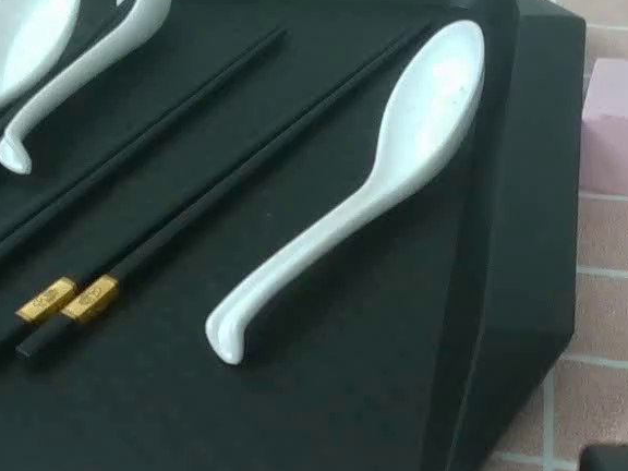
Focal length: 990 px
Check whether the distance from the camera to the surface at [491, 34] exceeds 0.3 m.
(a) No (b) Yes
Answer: b
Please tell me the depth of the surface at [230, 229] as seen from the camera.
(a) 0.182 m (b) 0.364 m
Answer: b
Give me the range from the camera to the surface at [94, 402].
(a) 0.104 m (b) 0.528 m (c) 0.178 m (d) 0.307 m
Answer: d
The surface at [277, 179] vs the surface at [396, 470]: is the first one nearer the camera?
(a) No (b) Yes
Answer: a
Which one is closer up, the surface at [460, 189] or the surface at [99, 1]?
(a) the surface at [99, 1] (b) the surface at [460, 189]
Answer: b
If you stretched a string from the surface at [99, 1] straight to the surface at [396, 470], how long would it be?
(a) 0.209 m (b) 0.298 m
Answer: b
